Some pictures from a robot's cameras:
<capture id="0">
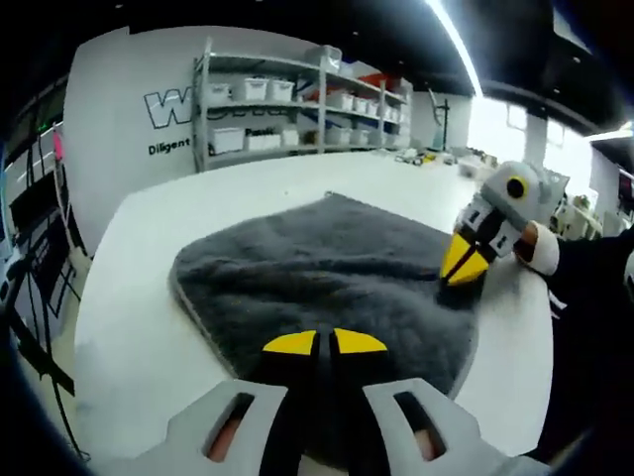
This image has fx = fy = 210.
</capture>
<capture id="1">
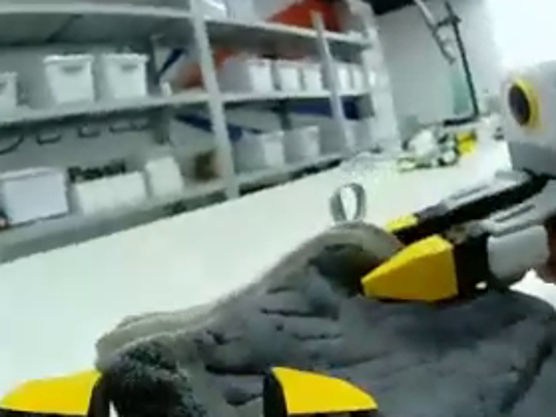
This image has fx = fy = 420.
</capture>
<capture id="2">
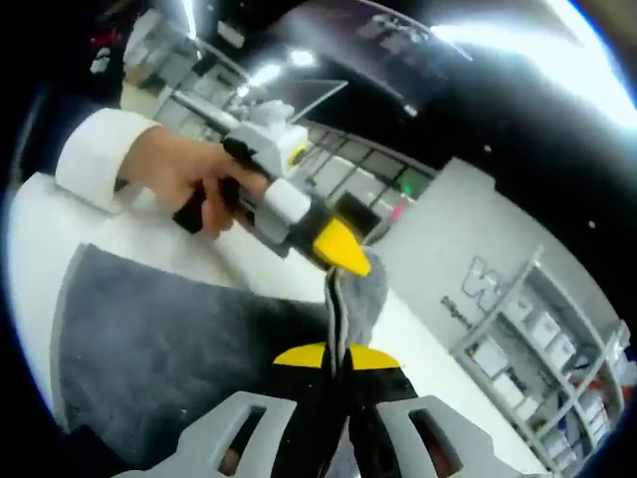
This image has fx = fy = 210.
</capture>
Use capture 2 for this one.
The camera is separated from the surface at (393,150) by 150.0 inches.
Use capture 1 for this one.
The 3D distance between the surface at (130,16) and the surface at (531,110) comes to 97.7 inches.
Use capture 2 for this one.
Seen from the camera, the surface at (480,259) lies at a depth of 83.4 inches.
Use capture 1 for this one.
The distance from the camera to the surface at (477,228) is 7.7 inches.
